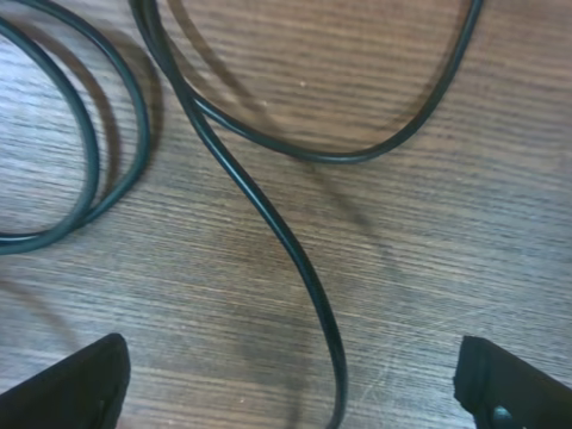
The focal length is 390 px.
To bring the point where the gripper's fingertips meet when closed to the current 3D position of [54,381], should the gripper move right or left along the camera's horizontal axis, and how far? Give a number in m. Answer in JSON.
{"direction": "left", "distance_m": 0.044}

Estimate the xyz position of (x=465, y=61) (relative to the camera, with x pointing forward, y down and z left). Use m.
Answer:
(0.119, -0.048, -0.057)

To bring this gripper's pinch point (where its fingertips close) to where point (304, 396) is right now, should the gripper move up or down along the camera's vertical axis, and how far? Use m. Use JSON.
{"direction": "down", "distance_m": 0.031}

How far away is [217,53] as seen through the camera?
0.391 ft

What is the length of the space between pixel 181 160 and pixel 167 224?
0.02m

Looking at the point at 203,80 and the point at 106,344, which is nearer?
the point at 106,344

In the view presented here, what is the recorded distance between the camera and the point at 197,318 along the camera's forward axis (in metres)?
0.13

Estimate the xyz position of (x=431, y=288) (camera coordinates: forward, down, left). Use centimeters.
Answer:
(13.2, 2.6, -5.1)

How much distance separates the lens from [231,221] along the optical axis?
0.13m

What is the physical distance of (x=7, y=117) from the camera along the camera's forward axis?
0.403ft

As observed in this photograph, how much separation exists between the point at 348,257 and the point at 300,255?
0.02 meters

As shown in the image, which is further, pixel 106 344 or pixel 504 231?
pixel 504 231

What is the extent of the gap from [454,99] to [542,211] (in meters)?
0.05

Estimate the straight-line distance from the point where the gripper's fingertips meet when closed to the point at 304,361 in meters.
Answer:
0.05

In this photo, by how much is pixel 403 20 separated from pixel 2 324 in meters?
0.17

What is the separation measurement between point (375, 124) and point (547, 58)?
5.8 centimetres

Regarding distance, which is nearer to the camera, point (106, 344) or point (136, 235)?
point (106, 344)

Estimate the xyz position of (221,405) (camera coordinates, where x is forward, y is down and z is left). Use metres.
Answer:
(0.140, 0.069, 0.023)

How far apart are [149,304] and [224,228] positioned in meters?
0.04

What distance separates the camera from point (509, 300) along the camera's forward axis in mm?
133

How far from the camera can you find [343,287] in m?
0.13

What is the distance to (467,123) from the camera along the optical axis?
122 mm

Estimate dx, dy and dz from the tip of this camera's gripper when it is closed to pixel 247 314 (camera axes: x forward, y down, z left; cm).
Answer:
(3.9, 0.0, 1.6)

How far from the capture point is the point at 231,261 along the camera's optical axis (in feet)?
0.43

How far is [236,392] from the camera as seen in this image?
5.47 inches
